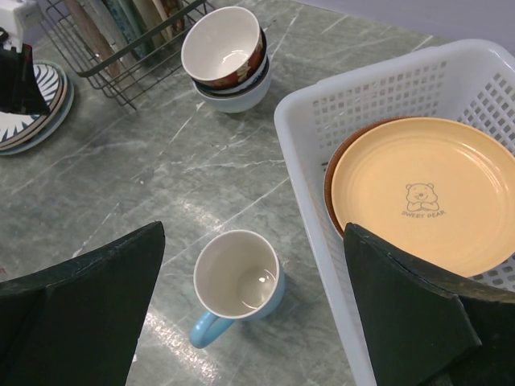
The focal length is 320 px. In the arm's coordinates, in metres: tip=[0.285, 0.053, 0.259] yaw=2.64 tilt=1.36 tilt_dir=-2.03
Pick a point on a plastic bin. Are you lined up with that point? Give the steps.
Plastic bin: at (460, 80)
Where the gripper would land if lowered vertically: (301, 304)
Offset right in the image: about 0.210 m
Offset up in the image: about 0.239 m
Image right, in the arm's axes = (cos(yaw), sin(yaw)) = (cos(2.64), sin(2.64)) = (-0.877, 0.481)
Image up, in the arm's axes = (-sin(yaw), cos(yaw)) = (-0.481, -0.877)
Move = offset right * image right + offset up * image up = 0.210 * (-0.877, 0.481) + 0.239 * (-0.481, -0.877) = (-0.299, -0.109) m
Target = tip + move = (0.285, 0.053) + (-0.299, -0.109) = (-0.014, -0.056) m
Distance to move = sqrt((-0.299)^2 + (-0.109)^2) = 0.318 m
Lined up (within 0.02 m)? 0.318 >= 0.02, so no
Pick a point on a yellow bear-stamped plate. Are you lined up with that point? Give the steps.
Yellow bear-stamped plate: at (428, 182)
Where the gripper would land if lowered vertically: (301, 304)
Offset right in the image: about 0.158 m
Offset up in the image: about 0.126 m
Image right, in the arm's axes = (cos(yaw), sin(yaw)) = (cos(2.64), sin(2.64)) = (-0.877, 0.481)
Image up, in the arm's axes = (-sin(yaw), cos(yaw)) = (-0.481, -0.877)
Move = offset right * image right + offset up * image up = 0.158 * (-0.877, 0.481) + 0.126 * (-0.481, -0.877) = (-0.199, -0.035) m
Target = tip + move = (0.285, 0.053) + (-0.199, -0.035) = (0.086, 0.018) m
Distance to move = sqrt((-0.199)^2 + (-0.035)^2) = 0.202 m
Lined up (within 0.02 m)? 0.202 >= 0.02, so no
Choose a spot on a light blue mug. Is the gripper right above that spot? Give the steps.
Light blue mug: at (238, 275)
Where the gripper would land if lowered vertically: (301, 304)
Offset right in the image: about -0.070 m
Offset up in the image: about 0.030 m
Image right, in the arm's axes = (cos(yaw), sin(yaw)) = (cos(2.64), sin(2.64)) = (-0.877, 0.481)
Image up, in the arm's axes = (-sin(yaw), cos(yaw)) = (-0.481, -0.877)
Move = offset right * image right + offset up * image up = -0.070 * (-0.877, 0.481) + 0.030 * (-0.481, -0.877) = (0.047, -0.060) m
Target = tip + move = (0.285, 0.053) + (0.047, -0.060) = (0.332, -0.007) m
Distance to move = sqrt(0.047^2 + (-0.060)^2) = 0.076 m
Lined up (within 0.02 m)? 0.076 >= 0.02, so no
